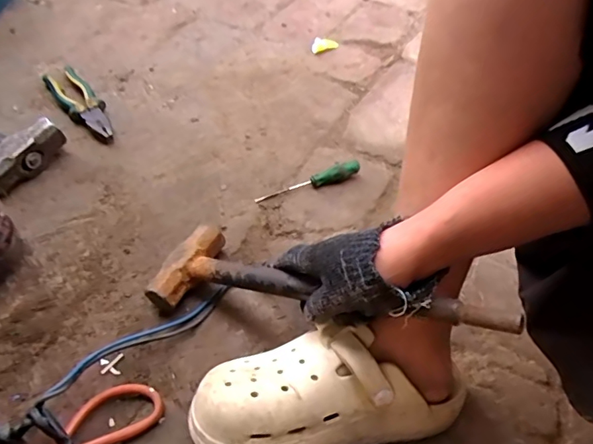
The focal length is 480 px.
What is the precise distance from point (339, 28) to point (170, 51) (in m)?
0.31

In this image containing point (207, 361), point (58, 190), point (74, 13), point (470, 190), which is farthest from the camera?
point (74, 13)

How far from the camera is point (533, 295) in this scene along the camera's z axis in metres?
0.45

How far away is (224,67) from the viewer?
2.694 feet

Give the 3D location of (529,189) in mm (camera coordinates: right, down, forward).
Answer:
(159, -22, 329)

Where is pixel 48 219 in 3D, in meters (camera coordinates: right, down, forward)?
(-0.306, -0.003, 0.597)

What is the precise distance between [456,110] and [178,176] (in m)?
0.41

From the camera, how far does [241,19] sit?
905 millimetres

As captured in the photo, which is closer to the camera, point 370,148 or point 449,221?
point 449,221

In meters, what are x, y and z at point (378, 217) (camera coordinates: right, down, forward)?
(0.107, -0.006, 0.631)

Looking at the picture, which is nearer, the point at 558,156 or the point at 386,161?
the point at 558,156

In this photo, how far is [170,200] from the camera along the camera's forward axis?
626mm

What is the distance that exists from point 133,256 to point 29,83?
40.3 cm

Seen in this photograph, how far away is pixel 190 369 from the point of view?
0.48m

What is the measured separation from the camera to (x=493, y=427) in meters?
0.46

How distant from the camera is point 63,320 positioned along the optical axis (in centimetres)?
51.9

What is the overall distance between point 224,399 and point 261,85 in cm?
54.2

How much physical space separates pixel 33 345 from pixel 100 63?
1.636ft

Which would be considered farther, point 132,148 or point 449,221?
point 132,148

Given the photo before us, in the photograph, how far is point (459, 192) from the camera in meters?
0.34

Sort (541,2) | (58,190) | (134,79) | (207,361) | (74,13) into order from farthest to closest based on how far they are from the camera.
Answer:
(74,13)
(134,79)
(58,190)
(207,361)
(541,2)

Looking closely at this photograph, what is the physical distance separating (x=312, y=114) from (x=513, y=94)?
431mm

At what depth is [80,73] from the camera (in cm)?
78.6
